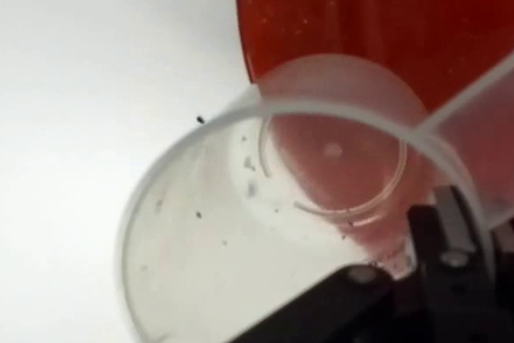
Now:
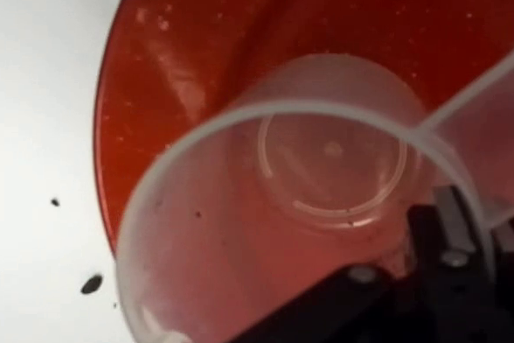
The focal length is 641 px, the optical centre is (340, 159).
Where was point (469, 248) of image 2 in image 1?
on the gripper
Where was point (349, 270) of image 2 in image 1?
on the gripper
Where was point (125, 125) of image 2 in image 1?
[266, 1]
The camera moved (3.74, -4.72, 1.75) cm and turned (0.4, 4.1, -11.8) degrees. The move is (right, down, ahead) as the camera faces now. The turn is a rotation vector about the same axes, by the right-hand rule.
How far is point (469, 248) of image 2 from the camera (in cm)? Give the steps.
In image 1: it moves with the camera, so can't triangulate
Estimated depth ≈ 13.7 cm
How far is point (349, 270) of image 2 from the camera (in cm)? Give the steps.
In image 1: it moves with the camera, so can't triangulate
Estimated depth ≈ 12.4 cm
